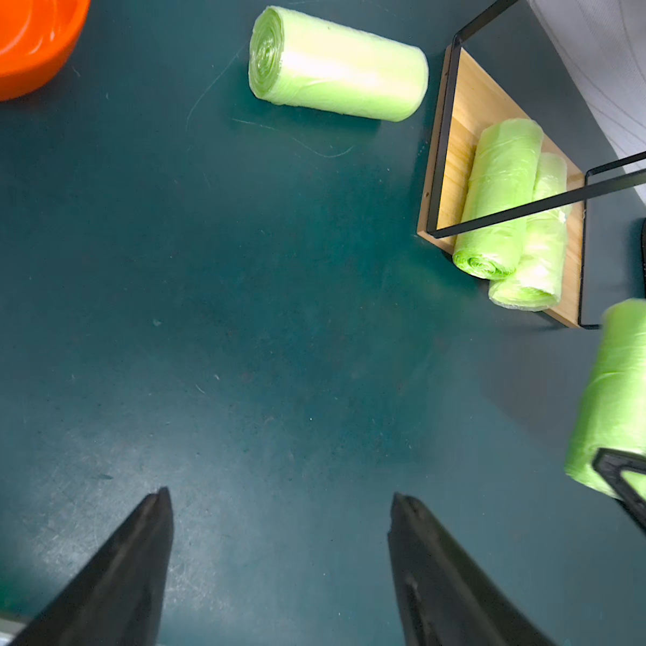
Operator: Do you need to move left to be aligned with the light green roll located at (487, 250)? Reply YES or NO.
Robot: NO
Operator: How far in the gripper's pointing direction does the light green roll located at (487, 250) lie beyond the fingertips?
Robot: Around 23.2 cm to go.
